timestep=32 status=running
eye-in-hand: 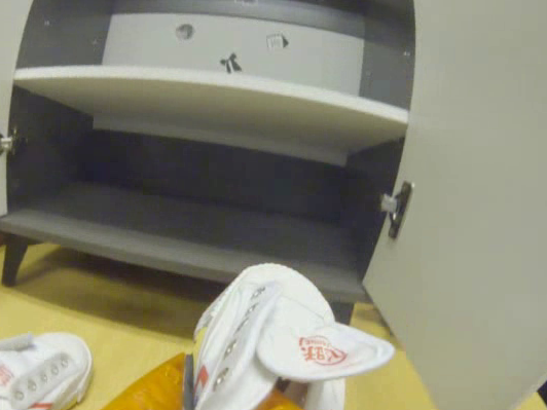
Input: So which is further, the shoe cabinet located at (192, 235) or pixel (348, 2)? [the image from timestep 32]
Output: pixel (348, 2)
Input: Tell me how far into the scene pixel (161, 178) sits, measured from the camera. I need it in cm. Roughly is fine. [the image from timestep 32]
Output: 58
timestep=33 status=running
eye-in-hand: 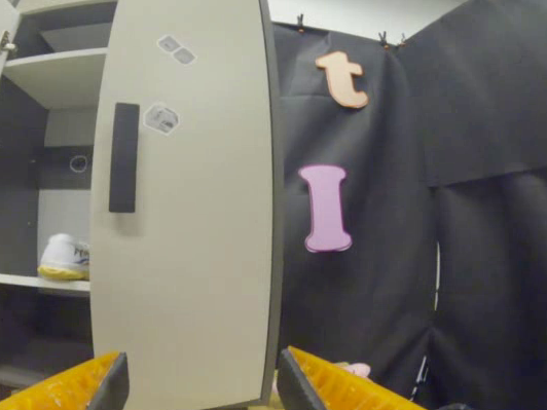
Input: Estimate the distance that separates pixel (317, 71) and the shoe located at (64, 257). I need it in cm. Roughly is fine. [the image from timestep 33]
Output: 115
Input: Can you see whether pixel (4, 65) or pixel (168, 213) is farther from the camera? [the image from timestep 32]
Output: pixel (168, 213)
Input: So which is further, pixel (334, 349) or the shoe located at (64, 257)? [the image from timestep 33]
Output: pixel (334, 349)
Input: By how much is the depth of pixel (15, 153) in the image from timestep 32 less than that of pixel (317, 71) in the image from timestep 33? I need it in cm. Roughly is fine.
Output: 87
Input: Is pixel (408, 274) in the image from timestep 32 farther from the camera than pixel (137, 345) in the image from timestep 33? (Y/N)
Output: N
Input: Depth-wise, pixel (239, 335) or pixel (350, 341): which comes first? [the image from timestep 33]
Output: pixel (239, 335)
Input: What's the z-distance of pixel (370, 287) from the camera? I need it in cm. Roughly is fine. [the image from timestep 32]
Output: 33
